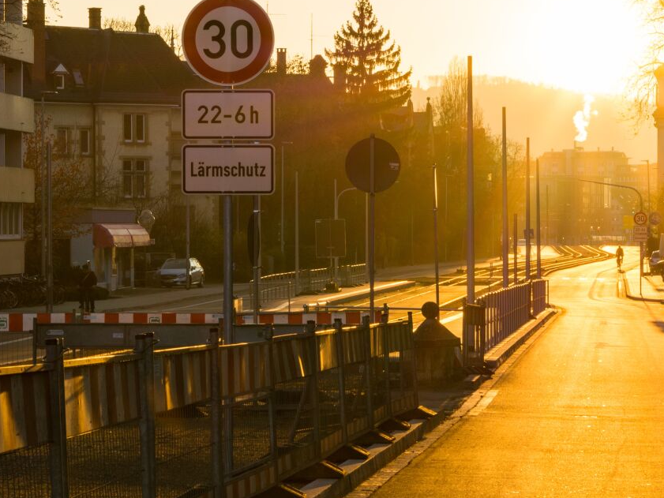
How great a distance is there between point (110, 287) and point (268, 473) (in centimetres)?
5534

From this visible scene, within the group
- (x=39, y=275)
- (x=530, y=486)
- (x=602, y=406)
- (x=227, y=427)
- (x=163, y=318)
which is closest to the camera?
(x=227, y=427)

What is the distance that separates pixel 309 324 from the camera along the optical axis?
11.2m

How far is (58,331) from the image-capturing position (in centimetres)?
2019

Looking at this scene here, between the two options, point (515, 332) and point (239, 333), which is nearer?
point (239, 333)

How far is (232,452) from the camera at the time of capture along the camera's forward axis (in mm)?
9148

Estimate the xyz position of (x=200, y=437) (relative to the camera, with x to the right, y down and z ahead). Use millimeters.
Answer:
(-716, 1025, 8298)

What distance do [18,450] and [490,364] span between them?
1999 centimetres

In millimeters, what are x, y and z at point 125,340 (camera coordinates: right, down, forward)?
(-2746, 1221, 20365)

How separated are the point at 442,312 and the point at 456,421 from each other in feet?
104

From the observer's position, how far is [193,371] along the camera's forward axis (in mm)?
8156

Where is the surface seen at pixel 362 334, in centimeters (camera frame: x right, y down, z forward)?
(26, 75, 1337)

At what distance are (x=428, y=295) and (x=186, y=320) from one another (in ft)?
103

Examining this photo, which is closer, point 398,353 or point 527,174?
point 398,353

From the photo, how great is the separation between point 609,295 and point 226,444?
6144 cm

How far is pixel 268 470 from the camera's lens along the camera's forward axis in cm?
988

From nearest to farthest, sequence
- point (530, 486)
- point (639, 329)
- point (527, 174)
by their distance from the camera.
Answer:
1. point (530, 486)
2. point (639, 329)
3. point (527, 174)

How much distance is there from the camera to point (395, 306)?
169ft

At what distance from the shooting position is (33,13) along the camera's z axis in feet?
221

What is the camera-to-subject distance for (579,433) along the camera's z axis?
15.6 meters

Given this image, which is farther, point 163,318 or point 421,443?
point 163,318

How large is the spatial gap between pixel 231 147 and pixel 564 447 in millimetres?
5889

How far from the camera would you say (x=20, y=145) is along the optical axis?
62232mm
